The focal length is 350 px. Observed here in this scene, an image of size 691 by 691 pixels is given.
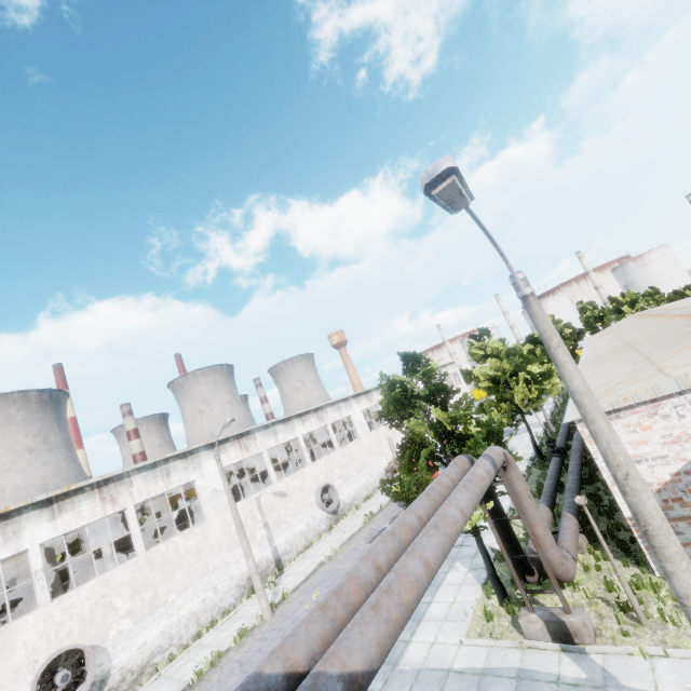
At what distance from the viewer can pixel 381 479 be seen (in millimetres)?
13227

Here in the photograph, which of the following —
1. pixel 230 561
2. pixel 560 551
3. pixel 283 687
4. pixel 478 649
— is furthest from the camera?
pixel 230 561

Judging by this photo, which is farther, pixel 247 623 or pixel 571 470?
pixel 247 623

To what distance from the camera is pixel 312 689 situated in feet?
12.1

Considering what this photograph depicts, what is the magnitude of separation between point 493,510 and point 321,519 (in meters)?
20.8

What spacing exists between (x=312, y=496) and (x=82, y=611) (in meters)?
15.8

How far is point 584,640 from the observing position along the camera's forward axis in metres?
9.17

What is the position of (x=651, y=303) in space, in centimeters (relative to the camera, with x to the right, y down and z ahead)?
(6096, -828, 6881)

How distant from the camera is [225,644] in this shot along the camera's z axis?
1719cm

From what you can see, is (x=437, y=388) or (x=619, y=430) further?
(x=437, y=388)

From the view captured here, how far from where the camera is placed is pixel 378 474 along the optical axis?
3616 centimetres

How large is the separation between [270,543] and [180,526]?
16.2 metres

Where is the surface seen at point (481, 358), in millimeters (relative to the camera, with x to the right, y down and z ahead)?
(10136, 1010, 25844)

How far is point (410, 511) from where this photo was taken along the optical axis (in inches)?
310

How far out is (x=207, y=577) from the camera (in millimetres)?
20625

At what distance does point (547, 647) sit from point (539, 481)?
1161 centimetres

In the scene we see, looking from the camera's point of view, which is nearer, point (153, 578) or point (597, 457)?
point (597, 457)

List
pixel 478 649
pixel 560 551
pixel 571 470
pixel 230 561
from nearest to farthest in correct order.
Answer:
pixel 478 649
pixel 560 551
pixel 571 470
pixel 230 561

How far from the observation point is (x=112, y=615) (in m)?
16.9

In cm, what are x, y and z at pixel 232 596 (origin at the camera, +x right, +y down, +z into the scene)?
(-691, 1537, 2116)

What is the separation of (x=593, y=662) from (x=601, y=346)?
25904 mm

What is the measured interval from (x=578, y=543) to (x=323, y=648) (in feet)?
37.1

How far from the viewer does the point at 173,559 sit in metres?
19.7
